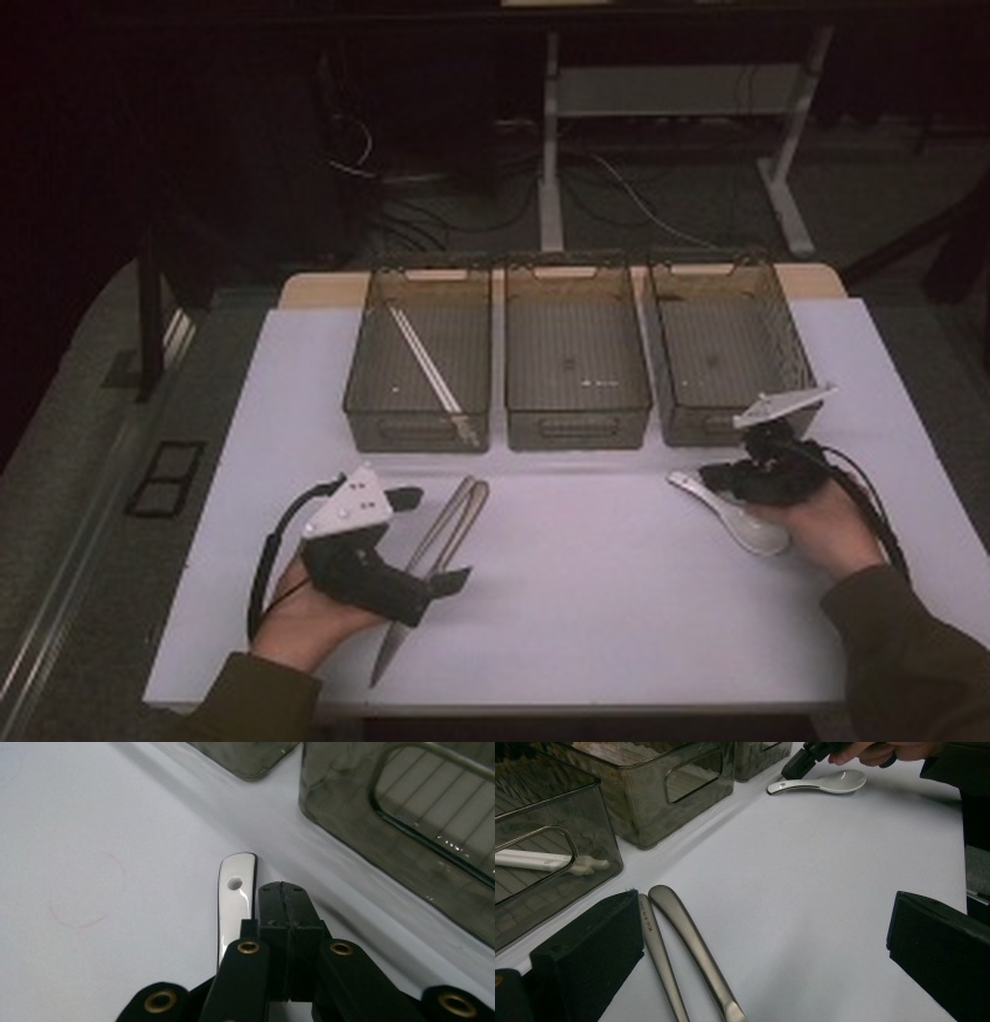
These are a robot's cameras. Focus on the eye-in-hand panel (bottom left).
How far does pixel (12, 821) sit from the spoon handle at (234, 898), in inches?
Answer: 5.9 in.
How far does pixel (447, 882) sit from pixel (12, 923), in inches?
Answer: 7.4 in.
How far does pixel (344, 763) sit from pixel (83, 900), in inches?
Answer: 5.1 in.
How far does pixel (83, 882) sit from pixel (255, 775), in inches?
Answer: 4.0 in.
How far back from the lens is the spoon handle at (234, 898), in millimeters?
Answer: 99 mm.
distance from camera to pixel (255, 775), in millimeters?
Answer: 141 mm.
